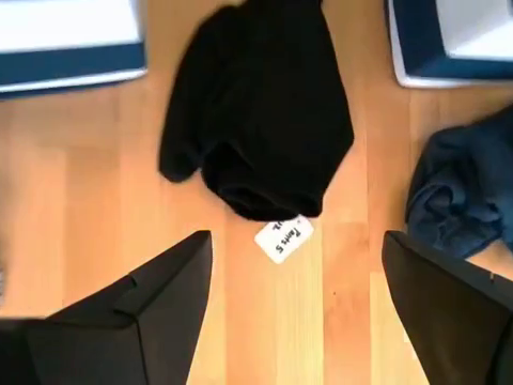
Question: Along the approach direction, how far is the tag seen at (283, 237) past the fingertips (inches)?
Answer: ~8.2 inches

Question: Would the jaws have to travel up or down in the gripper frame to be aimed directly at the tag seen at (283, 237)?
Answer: down

